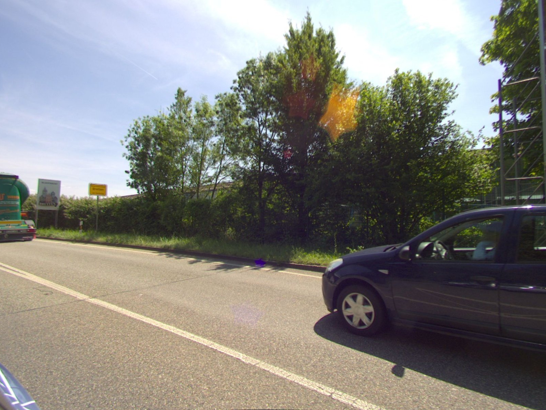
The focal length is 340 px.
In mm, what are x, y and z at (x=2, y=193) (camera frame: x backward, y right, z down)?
(-17771, -14183, -603)

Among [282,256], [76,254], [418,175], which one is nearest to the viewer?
[282,256]

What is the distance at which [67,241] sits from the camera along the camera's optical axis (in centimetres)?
1918

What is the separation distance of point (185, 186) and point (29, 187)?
871 centimetres

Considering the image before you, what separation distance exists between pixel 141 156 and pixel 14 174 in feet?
21.4

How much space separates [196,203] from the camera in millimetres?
17951

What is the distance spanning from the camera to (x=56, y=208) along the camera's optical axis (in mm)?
26876

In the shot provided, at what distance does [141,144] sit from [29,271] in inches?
530

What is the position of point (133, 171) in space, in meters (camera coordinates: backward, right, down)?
(-21.52, -8.86, -2.06)

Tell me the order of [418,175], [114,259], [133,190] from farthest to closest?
[133,190]
[114,259]
[418,175]

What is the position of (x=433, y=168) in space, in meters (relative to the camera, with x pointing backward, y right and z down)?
(-10.85, 5.11, -1.13)

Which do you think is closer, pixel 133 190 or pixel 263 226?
pixel 263 226

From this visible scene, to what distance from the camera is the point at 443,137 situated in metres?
10.9

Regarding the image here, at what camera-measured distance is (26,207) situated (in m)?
18.4

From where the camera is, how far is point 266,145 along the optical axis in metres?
14.9

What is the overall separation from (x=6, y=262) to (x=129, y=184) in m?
11.7

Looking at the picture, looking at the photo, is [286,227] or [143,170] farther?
[143,170]

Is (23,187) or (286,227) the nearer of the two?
(286,227)

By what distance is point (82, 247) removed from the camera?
16395 mm

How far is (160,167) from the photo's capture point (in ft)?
66.6

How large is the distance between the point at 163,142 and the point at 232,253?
43.0 ft

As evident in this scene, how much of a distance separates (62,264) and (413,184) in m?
11.3

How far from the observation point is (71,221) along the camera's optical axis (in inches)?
958
